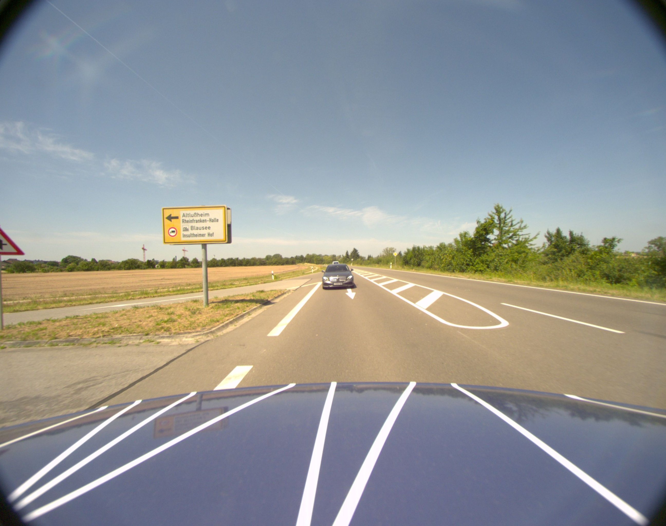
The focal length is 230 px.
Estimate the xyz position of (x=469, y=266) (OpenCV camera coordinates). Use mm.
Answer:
(13450, 146, 23261)

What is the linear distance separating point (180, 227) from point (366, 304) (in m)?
7.03

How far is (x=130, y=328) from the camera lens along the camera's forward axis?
6.20 metres

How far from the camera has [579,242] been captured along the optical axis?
1310 inches

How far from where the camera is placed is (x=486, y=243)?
2287 centimetres

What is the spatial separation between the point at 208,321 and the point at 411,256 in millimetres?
37996

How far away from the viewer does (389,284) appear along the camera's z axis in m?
15.4

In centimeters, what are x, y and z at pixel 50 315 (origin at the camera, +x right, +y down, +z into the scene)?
(-1186, 209, 977)

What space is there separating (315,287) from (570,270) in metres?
15.5

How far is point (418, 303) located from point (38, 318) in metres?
14.9

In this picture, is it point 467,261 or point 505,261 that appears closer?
point 505,261

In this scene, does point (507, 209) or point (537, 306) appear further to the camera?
point (507, 209)

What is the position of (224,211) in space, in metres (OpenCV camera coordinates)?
(-3.71, -1.83, 7.87)

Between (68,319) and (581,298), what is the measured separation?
738 inches

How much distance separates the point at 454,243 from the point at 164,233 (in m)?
28.2

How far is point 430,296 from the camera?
1029cm

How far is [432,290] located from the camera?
466 inches

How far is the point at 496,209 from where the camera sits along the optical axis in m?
23.7

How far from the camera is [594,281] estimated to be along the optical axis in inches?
482

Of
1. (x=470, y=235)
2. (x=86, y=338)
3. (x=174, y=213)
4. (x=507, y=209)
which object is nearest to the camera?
(x=86, y=338)

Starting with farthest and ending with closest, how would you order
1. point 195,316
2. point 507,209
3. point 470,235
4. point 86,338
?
1. point 470,235
2. point 507,209
3. point 195,316
4. point 86,338

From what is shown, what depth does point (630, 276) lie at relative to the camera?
1106 centimetres

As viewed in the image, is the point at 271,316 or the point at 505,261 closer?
the point at 271,316
